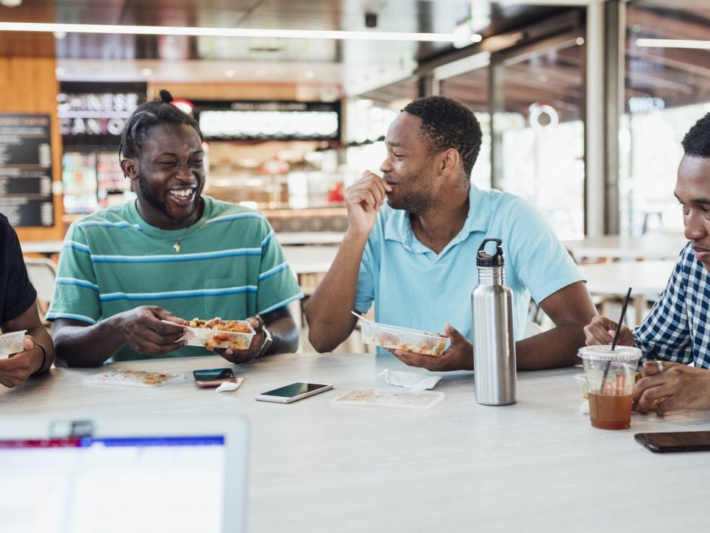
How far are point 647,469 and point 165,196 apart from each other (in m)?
1.52

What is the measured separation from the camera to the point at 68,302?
7.01ft

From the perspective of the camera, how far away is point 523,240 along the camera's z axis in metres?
2.03

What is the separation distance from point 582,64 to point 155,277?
5192 millimetres

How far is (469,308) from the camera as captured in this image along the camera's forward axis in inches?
81.1

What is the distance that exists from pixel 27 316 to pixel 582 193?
5514mm

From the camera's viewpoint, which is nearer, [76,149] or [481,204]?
[481,204]

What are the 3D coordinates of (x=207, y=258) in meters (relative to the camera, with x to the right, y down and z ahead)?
(-0.42, -0.02, 2.29)

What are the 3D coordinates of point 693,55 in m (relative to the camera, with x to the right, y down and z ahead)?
(2.46, -1.54, 5.88)

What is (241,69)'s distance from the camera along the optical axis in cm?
1016

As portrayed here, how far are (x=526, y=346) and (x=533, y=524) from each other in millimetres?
854

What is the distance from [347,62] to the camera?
9.57 meters

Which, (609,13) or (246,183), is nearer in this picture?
(609,13)

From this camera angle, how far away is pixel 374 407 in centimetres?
150

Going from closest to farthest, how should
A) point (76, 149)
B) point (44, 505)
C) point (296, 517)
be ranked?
1. point (44, 505)
2. point (296, 517)
3. point (76, 149)

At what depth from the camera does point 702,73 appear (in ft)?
18.9

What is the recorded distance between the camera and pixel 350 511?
1010 millimetres

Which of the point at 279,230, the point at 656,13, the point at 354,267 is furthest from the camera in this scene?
the point at 279,230

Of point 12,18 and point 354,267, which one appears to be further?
point 12,18

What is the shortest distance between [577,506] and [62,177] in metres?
9.56

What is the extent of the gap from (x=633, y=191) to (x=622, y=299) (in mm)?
2233

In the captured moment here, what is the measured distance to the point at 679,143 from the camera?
168 cm

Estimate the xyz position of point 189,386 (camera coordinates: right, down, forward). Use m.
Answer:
(-0.35, 0.25, 1.71)
